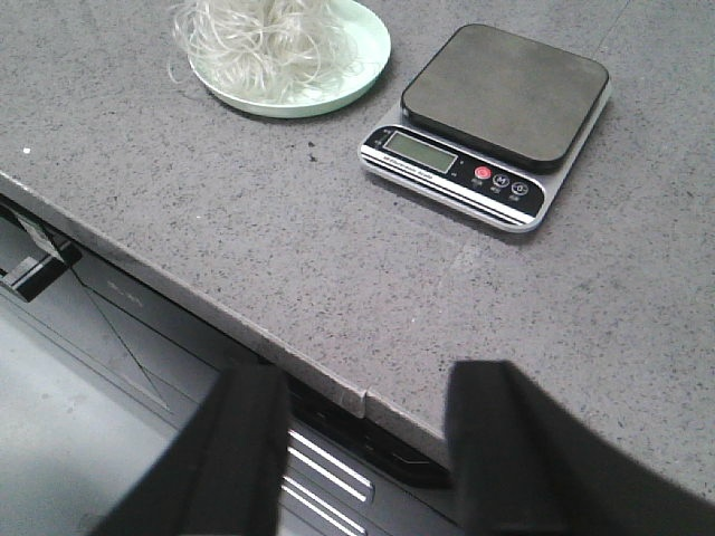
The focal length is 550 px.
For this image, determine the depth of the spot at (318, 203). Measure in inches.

Its depth is about 16.4in.

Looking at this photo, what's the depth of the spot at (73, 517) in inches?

The depth is 41.5in.

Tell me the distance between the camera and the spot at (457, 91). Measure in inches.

Depth: 17.5in.

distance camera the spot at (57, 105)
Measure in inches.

Roughly 18.9in from the viewpoint.

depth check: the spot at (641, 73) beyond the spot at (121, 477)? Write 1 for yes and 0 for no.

0

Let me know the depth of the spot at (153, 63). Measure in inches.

It's 20.4in away.

